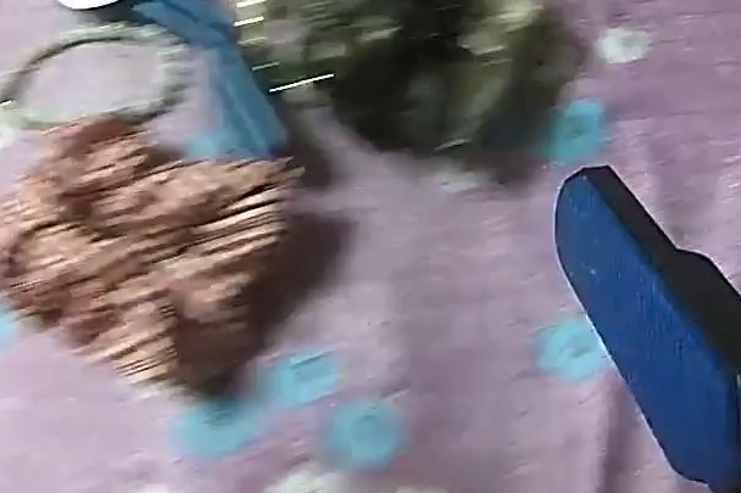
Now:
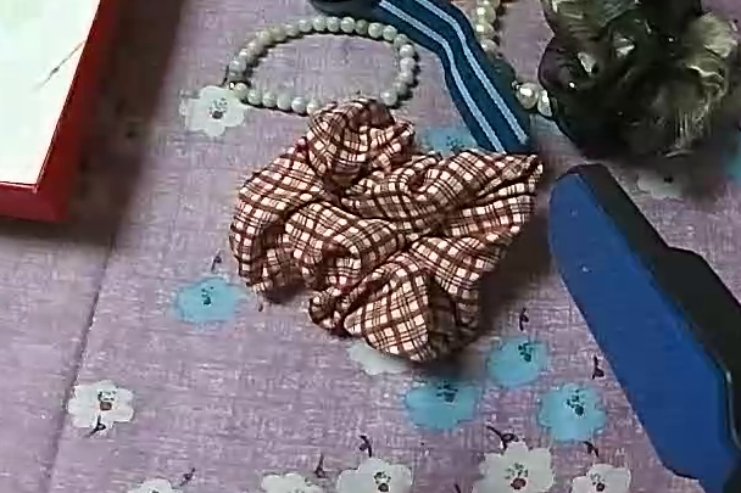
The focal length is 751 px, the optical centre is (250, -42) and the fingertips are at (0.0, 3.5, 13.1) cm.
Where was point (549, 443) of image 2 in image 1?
[344, 466]
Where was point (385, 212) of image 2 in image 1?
[127, 230]
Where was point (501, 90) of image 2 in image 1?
[263, 87]
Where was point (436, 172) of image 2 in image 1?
[178, 183]
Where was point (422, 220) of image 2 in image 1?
[164, 237]
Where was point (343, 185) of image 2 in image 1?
[86, 204]
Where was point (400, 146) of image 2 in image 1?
[143, 158]
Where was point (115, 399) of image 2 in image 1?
out of view
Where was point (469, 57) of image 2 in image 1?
[232, 55]
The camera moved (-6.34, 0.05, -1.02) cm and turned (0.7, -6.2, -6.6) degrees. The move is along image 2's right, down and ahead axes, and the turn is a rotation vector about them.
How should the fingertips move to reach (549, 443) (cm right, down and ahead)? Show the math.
In image 1: (344, 466)
Lens distortion: too large to triangulate
Estimated depth ≈ 18.0 cm
Right of the camera ≈ 9.1 cm
Down from the camera ≈ 14.8 cm
From the fingertips = (right, down, depth) − fingertips = (9.1, 14.8, 18.0) − (0.0, 3.5, 13.1) = (9.1, 11.3, 4.9) cm
Would closing now pinch that exact spot? no
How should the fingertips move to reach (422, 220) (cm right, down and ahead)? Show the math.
In image 1: (164, 237)
Lens distortion: too large to triangulate
Estimated depth ≈ 21.2 cm
Right of the camera ≈ 5.2 cm
Down from the camera ≈ 7.9 cm
From the fingertips = (right, down, depth) − fingertips = (5.2, 7.9, 21.2) − (0.0, 3.5, 13.1) = (5.2, 4.4, 8.1) cm
Would closing now pinch that exact spot? no
